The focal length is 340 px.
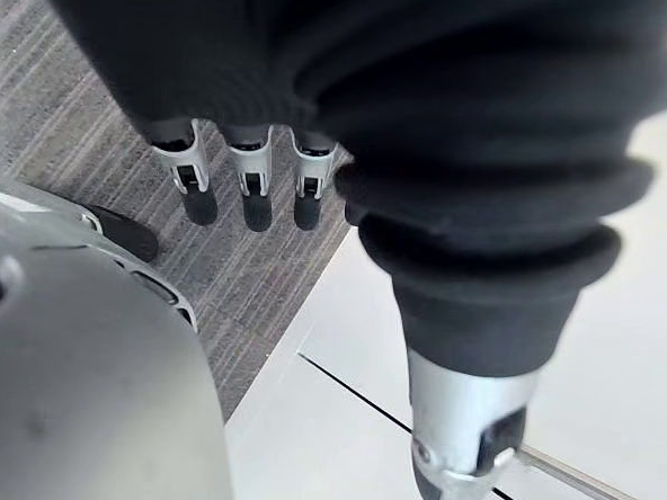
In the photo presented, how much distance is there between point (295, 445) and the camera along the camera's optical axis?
414 millimetres

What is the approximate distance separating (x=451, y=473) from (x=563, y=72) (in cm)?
9.1

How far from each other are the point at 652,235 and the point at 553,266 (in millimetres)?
252

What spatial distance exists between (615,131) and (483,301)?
0.109 feet

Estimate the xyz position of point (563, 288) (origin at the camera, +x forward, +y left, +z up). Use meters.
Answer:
(0.061, -0.042, -0.007)

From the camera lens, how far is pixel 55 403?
0.097 m

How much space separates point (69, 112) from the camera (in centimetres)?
48.3

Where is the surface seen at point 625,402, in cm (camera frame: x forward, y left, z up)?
(18.4, -16.7, -8.7)

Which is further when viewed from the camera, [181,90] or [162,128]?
[162,128]

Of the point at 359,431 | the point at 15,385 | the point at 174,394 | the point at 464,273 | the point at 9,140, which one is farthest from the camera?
the point at 9,140

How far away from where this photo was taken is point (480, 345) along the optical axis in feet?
0.225

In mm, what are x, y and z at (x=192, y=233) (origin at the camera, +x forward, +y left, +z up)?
(552, 227, 26)

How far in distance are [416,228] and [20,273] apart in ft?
0.537

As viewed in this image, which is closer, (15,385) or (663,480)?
(15,385)

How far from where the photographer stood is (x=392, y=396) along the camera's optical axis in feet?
1.092

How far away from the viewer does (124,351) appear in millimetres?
126

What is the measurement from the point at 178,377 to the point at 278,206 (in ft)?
1.595

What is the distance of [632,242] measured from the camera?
0.240 metres

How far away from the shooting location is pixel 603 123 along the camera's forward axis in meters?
0.049

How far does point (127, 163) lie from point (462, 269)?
1.876 feet

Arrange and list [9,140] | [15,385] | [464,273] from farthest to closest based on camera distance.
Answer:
[9,140], [15,385], [464,273]

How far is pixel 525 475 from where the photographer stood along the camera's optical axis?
20.0 centimetres

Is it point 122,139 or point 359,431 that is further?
point 122,139
